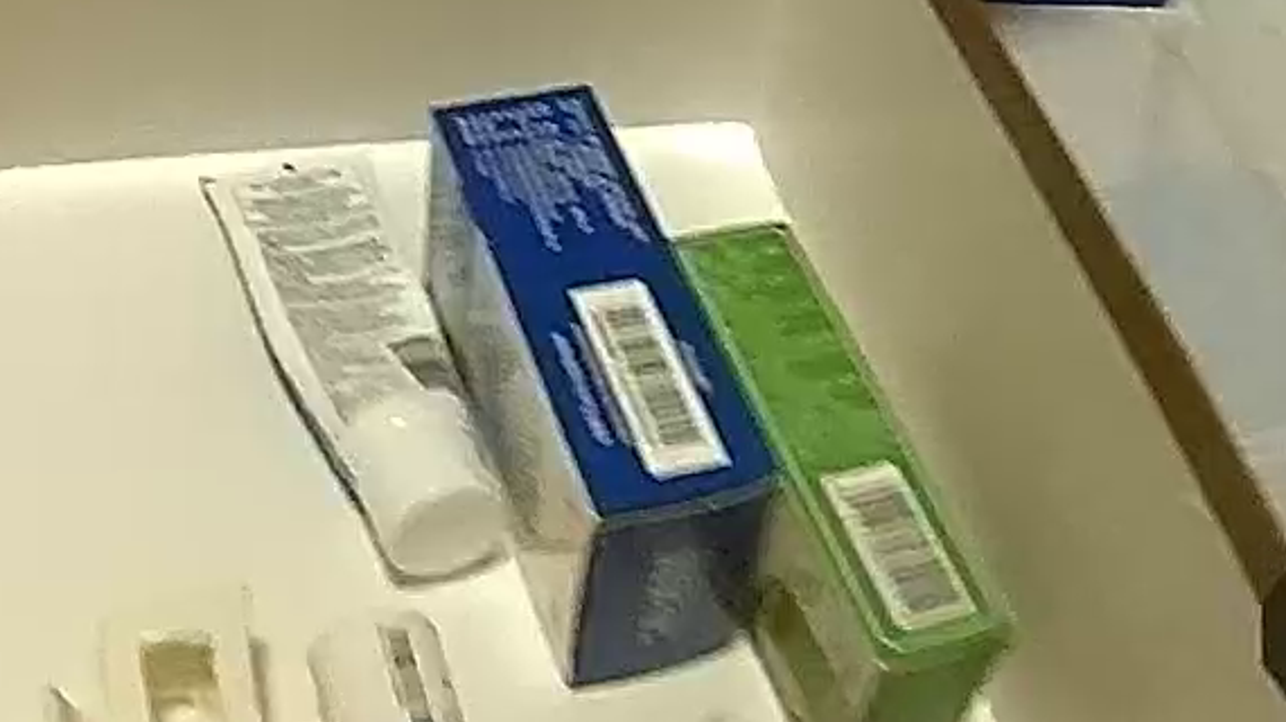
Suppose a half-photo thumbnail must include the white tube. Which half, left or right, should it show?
left
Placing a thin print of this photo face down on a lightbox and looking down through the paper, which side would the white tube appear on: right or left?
right
